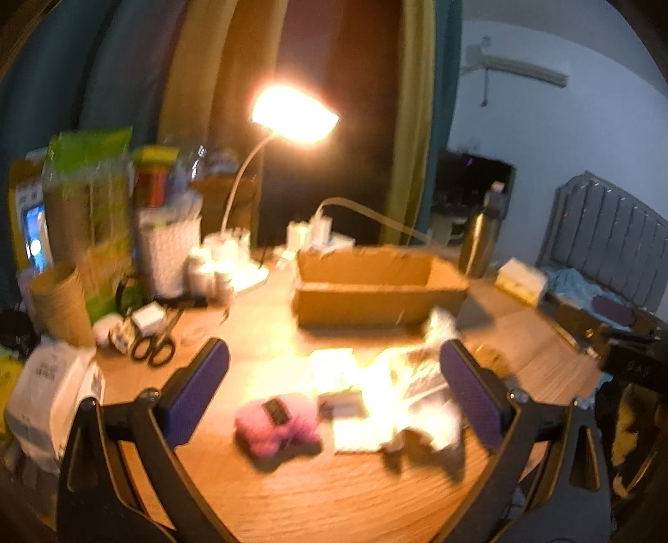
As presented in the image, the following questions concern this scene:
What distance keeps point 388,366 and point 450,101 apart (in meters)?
1.788

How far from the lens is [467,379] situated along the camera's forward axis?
8.3 centimetres

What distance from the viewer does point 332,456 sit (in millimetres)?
179

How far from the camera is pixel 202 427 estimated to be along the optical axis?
0.179m

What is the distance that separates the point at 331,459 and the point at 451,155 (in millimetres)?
1862

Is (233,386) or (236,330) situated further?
(236,330)

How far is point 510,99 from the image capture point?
139.5cm

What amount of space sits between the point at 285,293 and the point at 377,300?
0.527ft

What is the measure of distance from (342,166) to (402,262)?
648 mm

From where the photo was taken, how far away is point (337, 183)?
3.165ft

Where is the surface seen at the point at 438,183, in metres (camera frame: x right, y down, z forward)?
(0.720, -0.589, 1.561)

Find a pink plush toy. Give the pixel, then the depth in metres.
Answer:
(276,430), 0.174 metres

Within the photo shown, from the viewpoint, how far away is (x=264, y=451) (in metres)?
0.161

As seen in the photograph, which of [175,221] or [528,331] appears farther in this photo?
[528,331]

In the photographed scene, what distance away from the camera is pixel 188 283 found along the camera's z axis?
1.187 ft

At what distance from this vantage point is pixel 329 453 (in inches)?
7.14

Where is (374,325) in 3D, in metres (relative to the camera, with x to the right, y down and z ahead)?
(0.061, 0.078, 0.358)

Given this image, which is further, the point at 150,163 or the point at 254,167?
the point at 254,167
